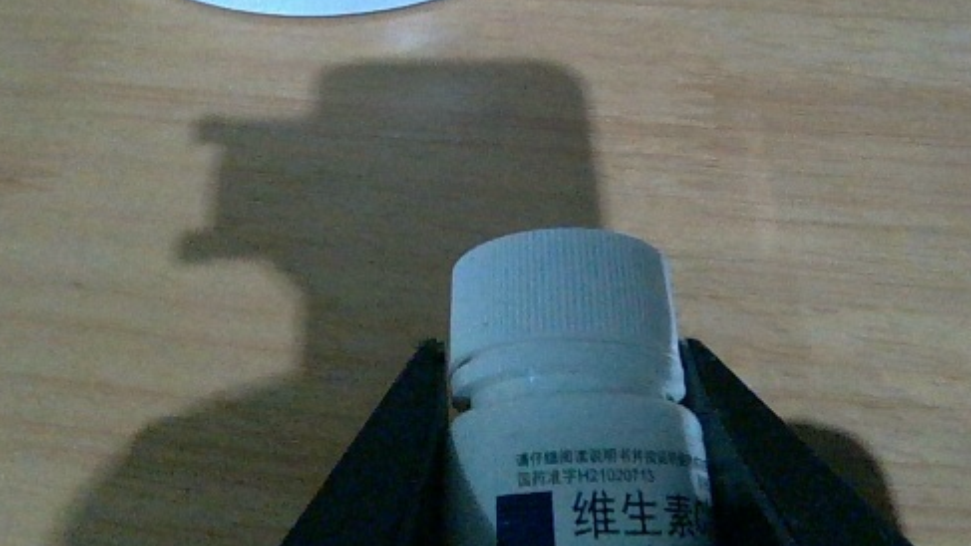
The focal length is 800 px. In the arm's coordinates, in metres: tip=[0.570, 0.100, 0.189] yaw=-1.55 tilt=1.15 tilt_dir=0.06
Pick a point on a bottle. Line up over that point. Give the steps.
Bottle: pixel (567, 367)
Going straight down, the gripper lands at: (555, 372)
Error right in the picture ≈ 0.002 m
Error up in the picture ≈ -0.007 m
Picture right, in the arm's axes = (cos(yaw), sin(yaw)) = (cos(-1.55), sin(-1.55)) = (0.021, -1.000)
Picture up, in the arm's axes = (-sin(yaw), cos(yaw)) = (1.000, 0.021)
Move = error right × picture right + error up × picture up = 0.002 × (0.021, -1.000) + (-0.007) × (1.000, 0.021) = (-0.007, -0.002) m
New position = tip + move = (0.570, 0.100) + (-0.007, -0.002) = (0.563, 0.098) m
Distance to move = √((-0.007)² + (-0.002)²) = 0.007 m
Lined up already (within 0.02 m)? 0.007 < 0.02, so yes
